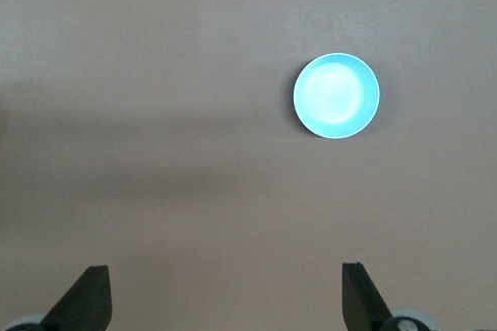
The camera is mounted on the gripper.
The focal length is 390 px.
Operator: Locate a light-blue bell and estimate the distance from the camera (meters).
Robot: I don't see the light-blue bell anywhere in the frame.
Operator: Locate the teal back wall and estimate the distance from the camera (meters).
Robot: I can't spot any teal back wall.
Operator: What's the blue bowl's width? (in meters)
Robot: Close to 0.124 m.
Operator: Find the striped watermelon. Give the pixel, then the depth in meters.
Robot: The camera can't see the striped watermelon from here.
